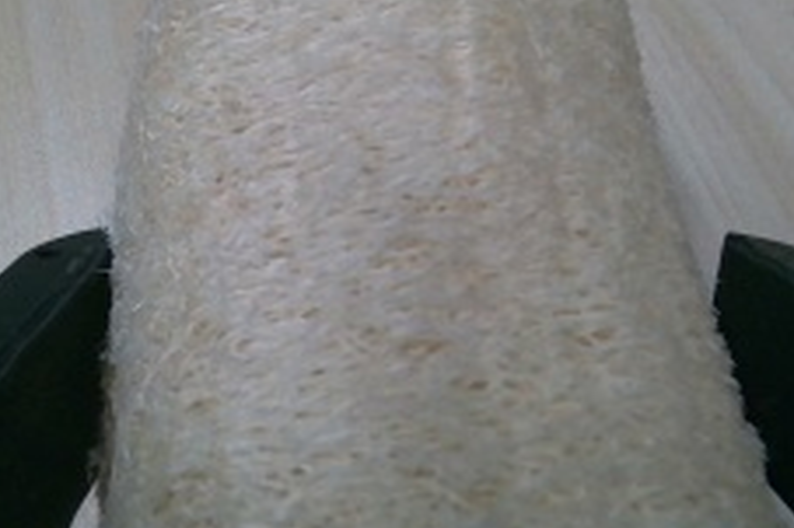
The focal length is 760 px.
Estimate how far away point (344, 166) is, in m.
0.06
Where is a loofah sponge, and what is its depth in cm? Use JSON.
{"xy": [431, 438], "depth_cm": 5.2}
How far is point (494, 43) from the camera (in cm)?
6.8
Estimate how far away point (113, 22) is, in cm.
14.6
